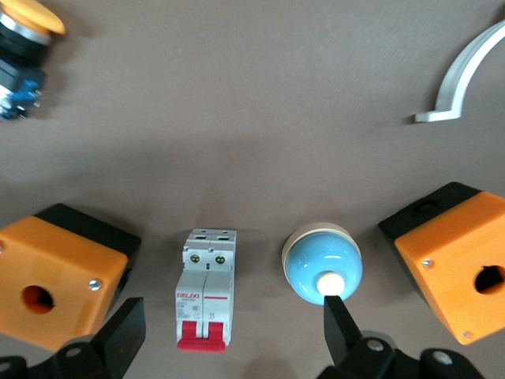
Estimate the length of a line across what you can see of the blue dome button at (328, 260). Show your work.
Physical size: about 6.0 cm
Opposite edges: (284, 272), (360, 253)
Size in pixels = sqrt((360 - 284)^2 + (272 - 253)^2) = 78 px
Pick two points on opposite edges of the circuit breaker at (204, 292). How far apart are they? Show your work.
Physical size: about 8.9 cm
Opposite edges: (202, 351), (207, 228)
Size in pixels = sqrt((207 - 202)^2 + (351 - 228)^2) = 123 px
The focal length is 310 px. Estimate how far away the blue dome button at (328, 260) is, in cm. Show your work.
Depth = focal length * physical size / size in pixels = 310 * 6.0 / 78 = 23.8 cm
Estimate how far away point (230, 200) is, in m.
0.248
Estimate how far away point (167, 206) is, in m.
0.249
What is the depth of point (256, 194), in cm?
24.6
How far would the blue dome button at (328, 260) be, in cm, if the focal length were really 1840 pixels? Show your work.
Depth = focal length * physical size / size in pixels = 1840 * 6.0 / 78 = 141.5 cm
